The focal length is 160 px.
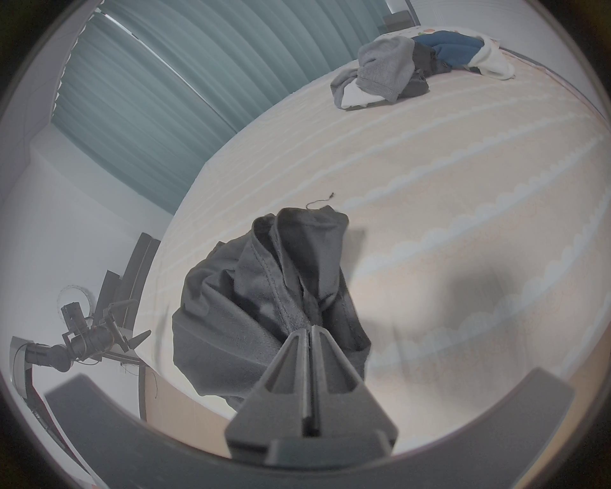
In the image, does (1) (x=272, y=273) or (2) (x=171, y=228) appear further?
(2) (x=171, y=228)

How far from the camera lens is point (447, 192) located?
0.408ft

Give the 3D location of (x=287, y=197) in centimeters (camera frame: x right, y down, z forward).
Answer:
(-2.7, -7.4, 25.3)

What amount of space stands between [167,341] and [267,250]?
1.243ft

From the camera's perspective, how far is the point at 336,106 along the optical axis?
1.102ft

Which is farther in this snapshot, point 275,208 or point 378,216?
point 275,208

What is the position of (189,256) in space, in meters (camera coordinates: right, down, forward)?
(-0.304, 0.030, 0.382)

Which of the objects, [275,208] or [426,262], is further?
[275,208]

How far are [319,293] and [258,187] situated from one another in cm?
27.6

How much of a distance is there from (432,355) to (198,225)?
567mm

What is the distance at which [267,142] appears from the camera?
466 mm

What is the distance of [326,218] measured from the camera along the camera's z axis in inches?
5.74

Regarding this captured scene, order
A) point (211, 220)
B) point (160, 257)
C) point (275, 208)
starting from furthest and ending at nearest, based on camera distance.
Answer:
1. point (160, 257)
2. point (211, 220)
3. point (275, 208)

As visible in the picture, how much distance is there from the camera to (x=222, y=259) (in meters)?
0.208

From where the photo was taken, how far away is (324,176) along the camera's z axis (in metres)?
0.228

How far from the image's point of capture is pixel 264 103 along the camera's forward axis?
1.129 meters

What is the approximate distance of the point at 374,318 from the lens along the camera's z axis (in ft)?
0.386

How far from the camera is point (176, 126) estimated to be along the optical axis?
1118 millimetres

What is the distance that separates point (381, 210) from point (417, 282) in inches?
3.10

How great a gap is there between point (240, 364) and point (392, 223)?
20.1 centimetres

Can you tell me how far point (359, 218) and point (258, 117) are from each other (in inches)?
47.59

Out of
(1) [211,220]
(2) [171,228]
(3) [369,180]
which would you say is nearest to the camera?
(3) [369,180]

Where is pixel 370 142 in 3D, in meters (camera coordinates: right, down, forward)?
(0.097, -0.151, 0.212)
